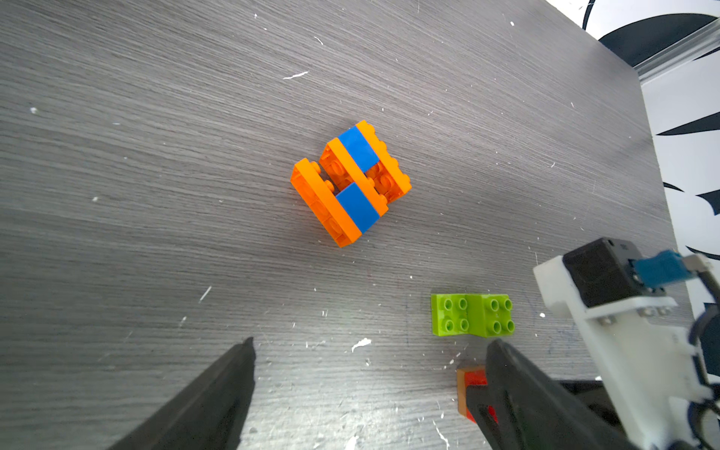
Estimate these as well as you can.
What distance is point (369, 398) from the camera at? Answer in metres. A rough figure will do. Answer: 0.19 metres
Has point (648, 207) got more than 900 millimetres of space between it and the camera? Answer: No
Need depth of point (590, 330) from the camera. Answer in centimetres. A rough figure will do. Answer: 14 centimetres
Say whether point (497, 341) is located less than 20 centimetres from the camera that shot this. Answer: Yes
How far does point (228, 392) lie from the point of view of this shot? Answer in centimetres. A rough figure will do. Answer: 8 centimetres
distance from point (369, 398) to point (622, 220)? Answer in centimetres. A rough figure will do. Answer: 46 centimetres
